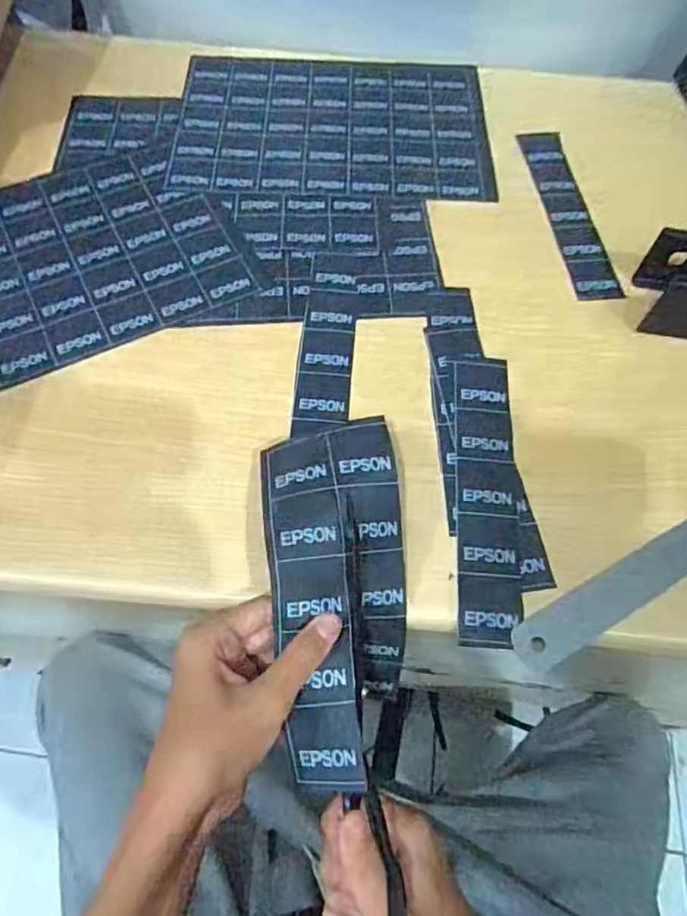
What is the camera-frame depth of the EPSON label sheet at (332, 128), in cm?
56.7
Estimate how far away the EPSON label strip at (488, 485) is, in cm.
39.3
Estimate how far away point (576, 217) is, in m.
0.518
